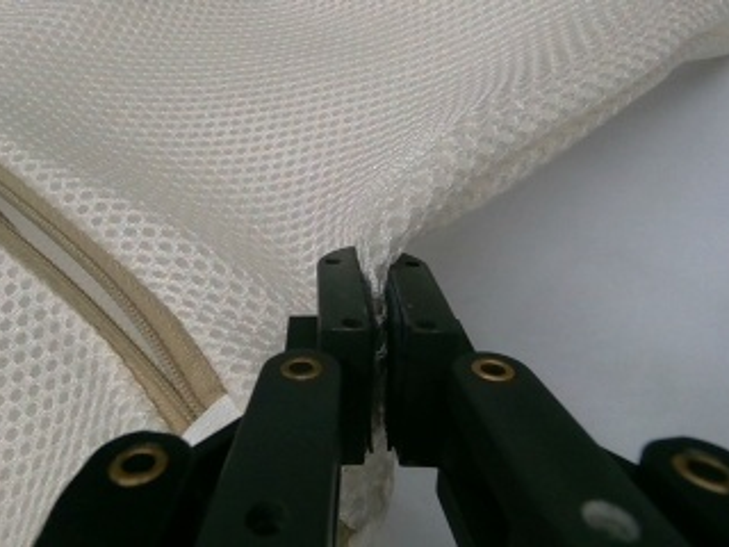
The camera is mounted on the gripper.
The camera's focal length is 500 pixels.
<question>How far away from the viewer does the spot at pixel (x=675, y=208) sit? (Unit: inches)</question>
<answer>About 6.6 inches from the camera.</answer>
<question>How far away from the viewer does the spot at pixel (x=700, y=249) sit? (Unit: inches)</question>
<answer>About 6.2 inches from the camera.</answer>
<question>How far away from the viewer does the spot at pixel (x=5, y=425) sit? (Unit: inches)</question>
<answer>About 5.4 inches from the camera.</answer>
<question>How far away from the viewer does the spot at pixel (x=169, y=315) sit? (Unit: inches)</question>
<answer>About 5.0 inches from the camera.</answer>
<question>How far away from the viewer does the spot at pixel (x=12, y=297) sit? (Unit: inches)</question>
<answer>About 6.2 inches from the camera.</answer>
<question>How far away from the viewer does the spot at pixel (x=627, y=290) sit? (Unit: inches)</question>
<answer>About 6.0 inches from the camera.</answer>
